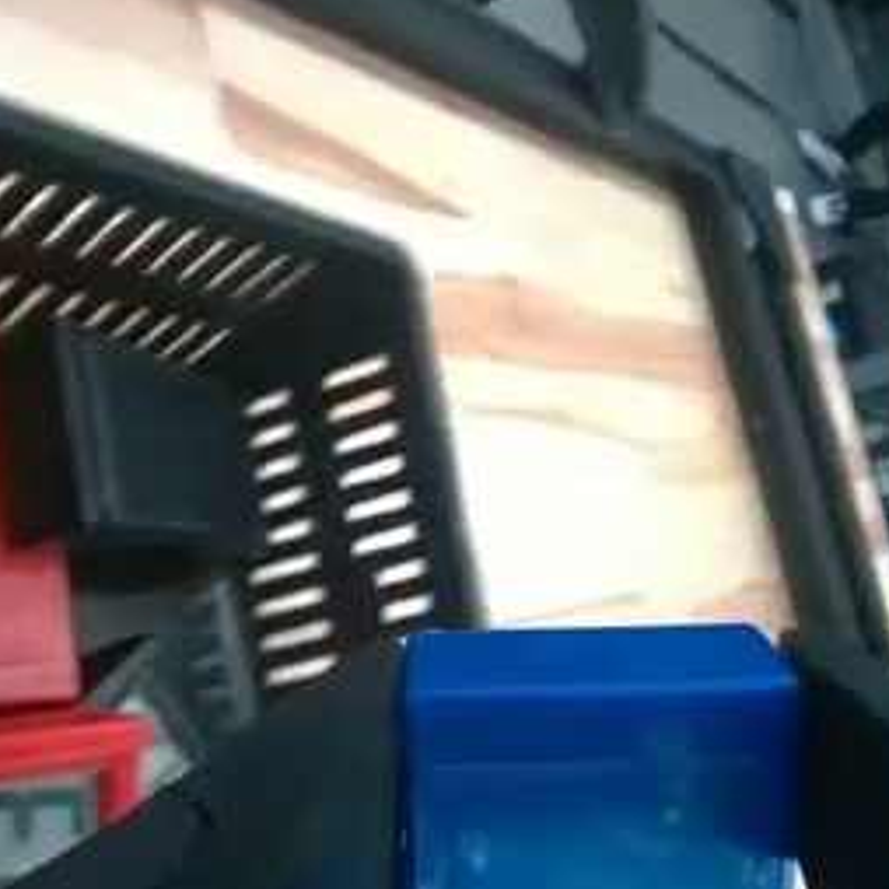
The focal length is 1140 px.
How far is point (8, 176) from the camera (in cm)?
16.5
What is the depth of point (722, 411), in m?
0.51
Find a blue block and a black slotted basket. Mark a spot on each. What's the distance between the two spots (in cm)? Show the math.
Blue block: at (603, 740), depth ≈ 8.9 cm
Black slotted basket: at (5, 222), depth ≈ 17.2 cm
Gap in the image plane ≈ 10.3 cm
Depth gap = 17.2 − 8.9 = 8.3 cm
Straight-line distance = √(gap in the image plane² + depth gap²) = √(10.3² + 8.3²) = 13.2 cm
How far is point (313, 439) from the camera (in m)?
0.23
